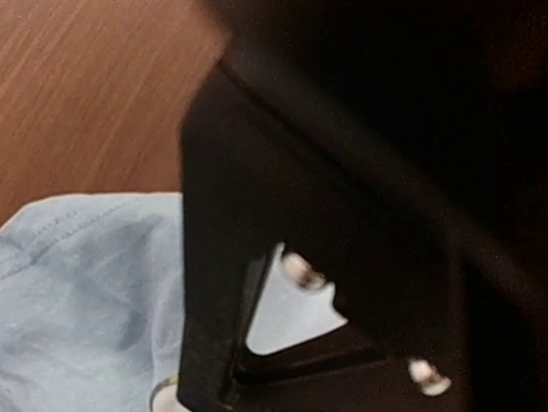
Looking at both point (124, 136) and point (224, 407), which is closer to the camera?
point (224, 407)

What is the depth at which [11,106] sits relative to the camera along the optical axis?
22.5 centimetres

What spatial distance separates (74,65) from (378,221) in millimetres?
259

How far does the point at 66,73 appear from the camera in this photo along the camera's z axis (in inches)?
9.62

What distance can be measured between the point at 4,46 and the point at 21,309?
21.0 centimetres

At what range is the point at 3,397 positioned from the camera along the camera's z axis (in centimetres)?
12.2

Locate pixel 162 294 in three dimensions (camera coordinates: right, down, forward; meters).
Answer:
(-0.038, 0.030, 0.151)

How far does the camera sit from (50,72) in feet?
0.805

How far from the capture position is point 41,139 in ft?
0.690

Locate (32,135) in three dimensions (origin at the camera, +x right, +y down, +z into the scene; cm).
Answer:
(-12.2, -3.8, 21.1)

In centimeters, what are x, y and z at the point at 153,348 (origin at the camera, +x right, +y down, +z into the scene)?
(-3.8, 4.5, 13.7)

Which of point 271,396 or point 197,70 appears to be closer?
point 271,396

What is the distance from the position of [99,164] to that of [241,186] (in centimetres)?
17.5

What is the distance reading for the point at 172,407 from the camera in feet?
0.371

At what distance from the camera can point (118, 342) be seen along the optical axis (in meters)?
0.140

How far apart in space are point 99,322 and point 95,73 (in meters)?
0.160

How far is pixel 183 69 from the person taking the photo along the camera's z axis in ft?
0.823

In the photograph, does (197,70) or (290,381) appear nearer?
(290,381)

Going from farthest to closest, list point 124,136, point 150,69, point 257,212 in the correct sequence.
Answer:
1. point 150,69
2. point 124,136
3. point 257,212

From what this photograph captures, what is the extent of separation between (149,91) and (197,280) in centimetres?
19.7

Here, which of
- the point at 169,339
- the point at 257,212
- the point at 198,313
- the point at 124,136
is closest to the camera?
the point at 257,212

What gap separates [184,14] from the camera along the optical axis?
29.1 cm
